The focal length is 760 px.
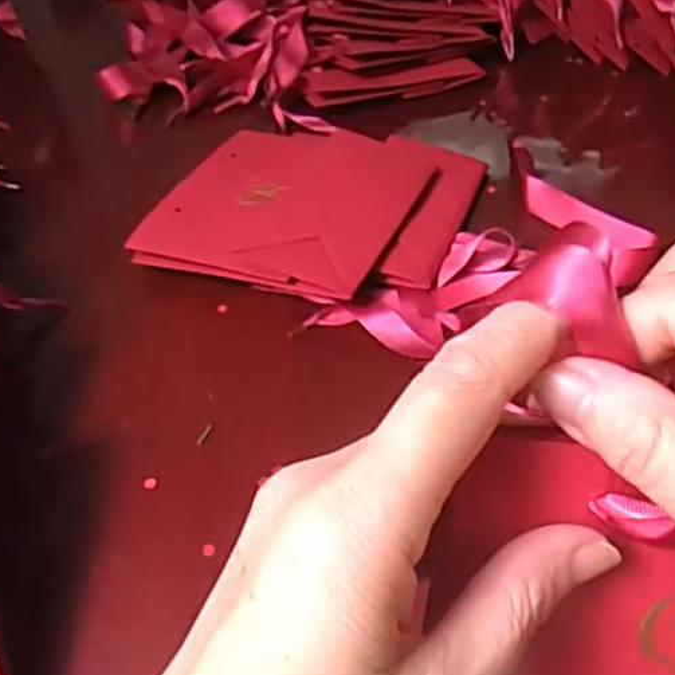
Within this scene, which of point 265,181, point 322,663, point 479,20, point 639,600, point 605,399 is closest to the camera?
point 322,663

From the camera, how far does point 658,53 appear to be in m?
0.603

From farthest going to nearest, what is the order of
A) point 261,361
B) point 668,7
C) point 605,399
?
point 668,7
point 261,361
point 605,399

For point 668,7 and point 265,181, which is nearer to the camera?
point 265,181

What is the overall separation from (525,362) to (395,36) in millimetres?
531

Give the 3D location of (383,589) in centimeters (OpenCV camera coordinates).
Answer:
(0.8, 4.5, 13.3)

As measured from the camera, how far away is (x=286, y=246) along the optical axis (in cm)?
43.4

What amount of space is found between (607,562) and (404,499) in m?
0.060

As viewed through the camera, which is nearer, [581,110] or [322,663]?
[322,663]

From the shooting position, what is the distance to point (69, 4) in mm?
1141

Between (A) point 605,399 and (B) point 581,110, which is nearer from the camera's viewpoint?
(A) point 605,399

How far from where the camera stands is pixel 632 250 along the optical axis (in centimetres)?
42.4

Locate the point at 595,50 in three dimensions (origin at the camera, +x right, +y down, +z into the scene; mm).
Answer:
(212, -234, 623)

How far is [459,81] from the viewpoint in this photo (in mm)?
609

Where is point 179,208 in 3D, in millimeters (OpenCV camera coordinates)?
(-92, -75, 475)

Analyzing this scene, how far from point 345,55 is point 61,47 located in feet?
2.247

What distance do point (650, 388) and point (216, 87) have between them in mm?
545

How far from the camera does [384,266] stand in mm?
432

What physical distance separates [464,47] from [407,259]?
26.8cm

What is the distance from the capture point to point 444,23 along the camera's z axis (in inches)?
24.55

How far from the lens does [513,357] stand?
0.492ft

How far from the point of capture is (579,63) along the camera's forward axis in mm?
638
